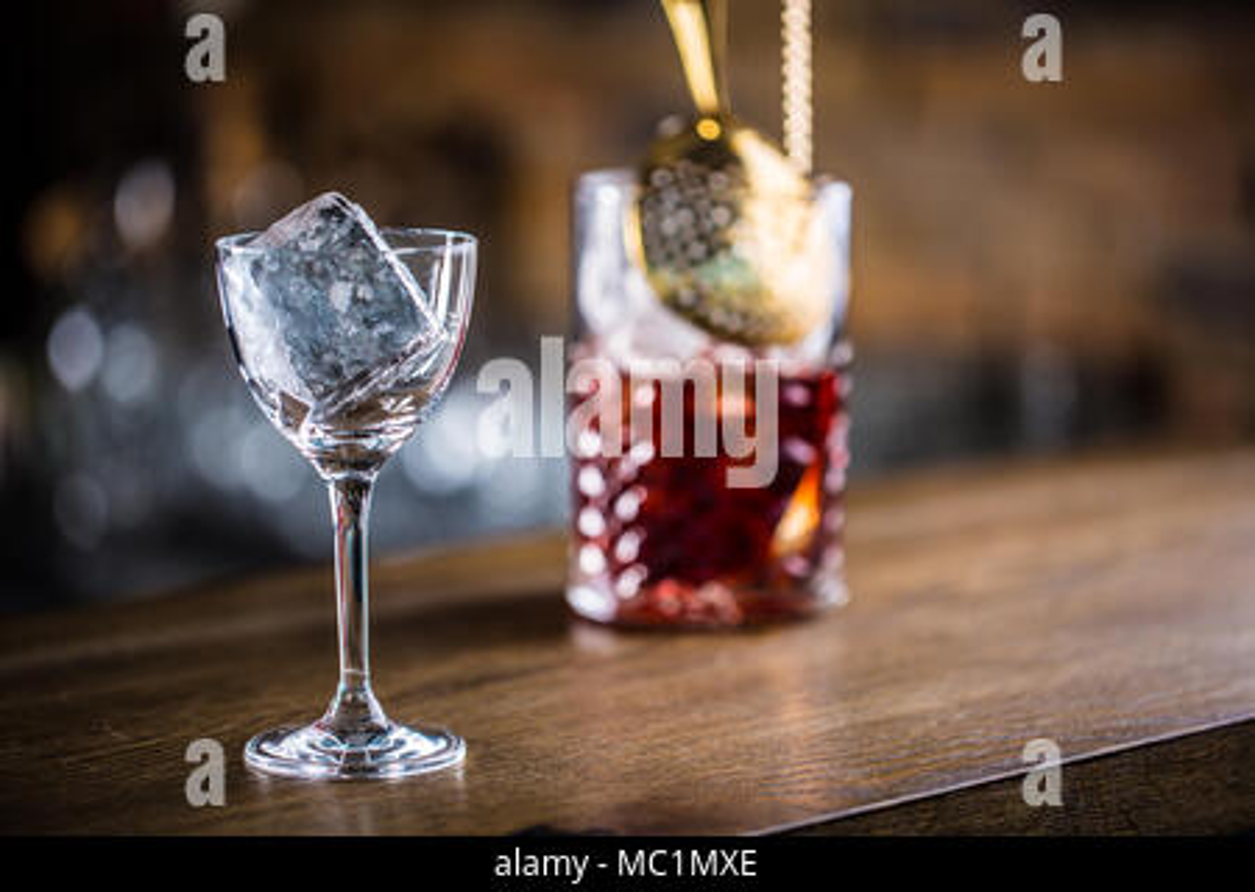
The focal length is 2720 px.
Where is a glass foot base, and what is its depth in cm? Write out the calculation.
Pixel: (352, 754)
Edge pixels: (246, 754), (464, 751)
Span in the image = sqrt((464 - 246)**2 + (754 - 751)**2) = 218 px
Actual span ~ 5.9 cm
Distance = focal length * actual span / span in the image = 2720 * 5.9 / 218 = 73.6 cm
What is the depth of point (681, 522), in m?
0.903
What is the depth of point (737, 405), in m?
0.899
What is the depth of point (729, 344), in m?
0.890
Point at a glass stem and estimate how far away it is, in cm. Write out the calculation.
Pixel: (352, 611)
Edge pixels: (350, 478), (355, 734)
Span in the image = sqrt((355 - 350)**2 + (734 - 478)**2) = 256 px
Actual span ~ 7.1 cm
Distance = focal length * actual span / span in the image = 2720 * 7.1 / 256 = 75.4 cm
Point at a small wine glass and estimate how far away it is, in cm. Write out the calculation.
Pixel: (347, 464)
Edge pixels: (352, 776), (380, 229)
Span in the image = sqrt((380 - 352)**2 + (776 - 229)**2) = 548 px
Actual span ~ 14.9 cm
Distance = focal length * actual span / span in the image = 2720 * 14.9 / 548 = 74.0 cm
